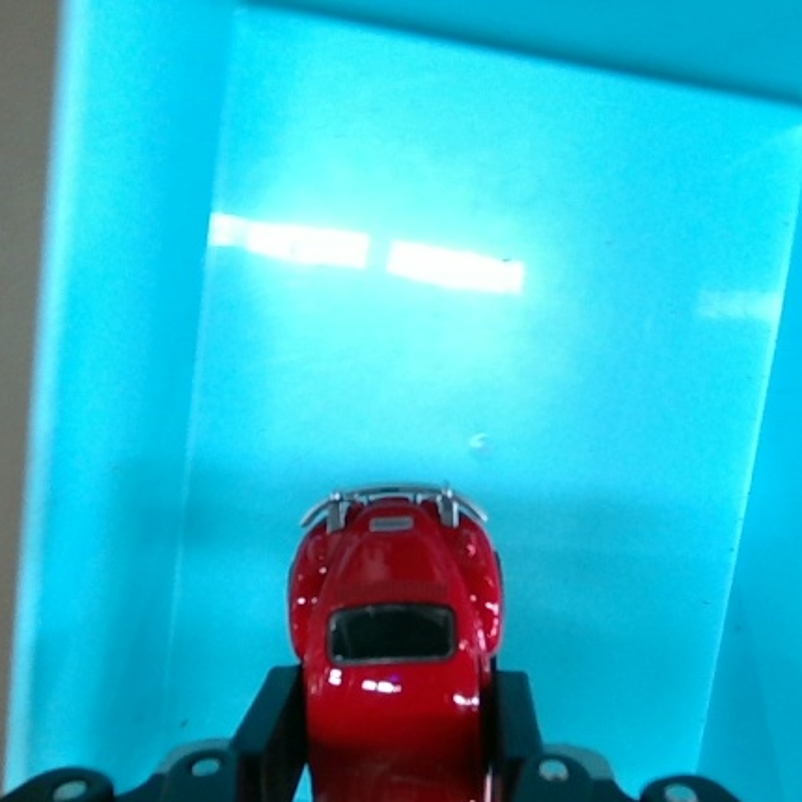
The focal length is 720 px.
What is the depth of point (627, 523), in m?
0.283
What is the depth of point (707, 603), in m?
0.287
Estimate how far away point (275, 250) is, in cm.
26.1
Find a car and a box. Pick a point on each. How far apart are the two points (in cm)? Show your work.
Car: pixel (394, 579), depth ≈ 14.0 cm
Box: pixel (655, 275), depth ≈ 27.4 cm
Difference across the image ≈ 12.7 cm
Depth difference = 27.4 - 14.0 = 13.4 cm
Distance = sqrt(difference across the image^2 + depth difference^2) = sqrt(12.7^2 + 13.4^2) = 18.5 cm
